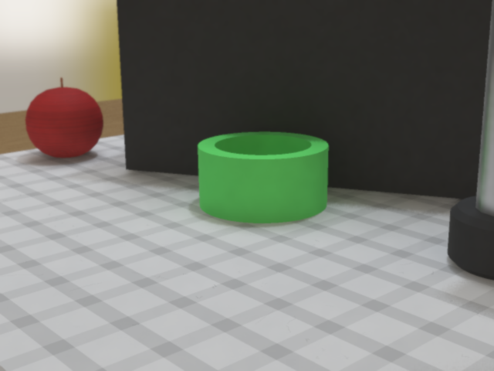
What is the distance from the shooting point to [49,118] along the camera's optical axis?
0.682m

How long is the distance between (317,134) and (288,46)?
7.7 centimetres

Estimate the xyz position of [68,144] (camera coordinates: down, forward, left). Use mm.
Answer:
(-41, 692, 176)

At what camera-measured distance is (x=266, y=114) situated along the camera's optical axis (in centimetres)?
60.0

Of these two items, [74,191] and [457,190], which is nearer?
[457,190]

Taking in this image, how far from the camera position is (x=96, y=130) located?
0.708m

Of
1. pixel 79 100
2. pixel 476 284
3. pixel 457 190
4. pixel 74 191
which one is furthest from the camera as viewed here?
pixel 79 100

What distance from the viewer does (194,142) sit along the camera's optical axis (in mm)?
631

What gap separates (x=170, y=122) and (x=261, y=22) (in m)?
0.124

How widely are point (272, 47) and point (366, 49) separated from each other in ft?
0.256

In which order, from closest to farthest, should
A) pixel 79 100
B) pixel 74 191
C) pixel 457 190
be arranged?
pixel 457 190, pixel 74 191, pixel 79 100

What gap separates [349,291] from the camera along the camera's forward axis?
0.395 meters

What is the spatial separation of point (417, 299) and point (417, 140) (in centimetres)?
20.7

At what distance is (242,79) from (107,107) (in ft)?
15.809

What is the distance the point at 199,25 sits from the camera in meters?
0.601

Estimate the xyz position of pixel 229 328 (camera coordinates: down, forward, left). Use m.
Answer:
(0.072, 0.353, 0.009)

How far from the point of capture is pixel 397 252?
1.489 ft

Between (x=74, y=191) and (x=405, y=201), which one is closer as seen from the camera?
(x=405, y=201)

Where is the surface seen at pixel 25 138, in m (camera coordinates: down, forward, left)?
(-0.278, 4.175, 1.320)

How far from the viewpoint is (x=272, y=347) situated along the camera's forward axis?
0.334m

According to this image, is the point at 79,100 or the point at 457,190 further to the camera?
the point at 79,100

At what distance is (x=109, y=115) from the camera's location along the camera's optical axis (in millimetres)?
4942

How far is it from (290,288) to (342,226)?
11.8 cm
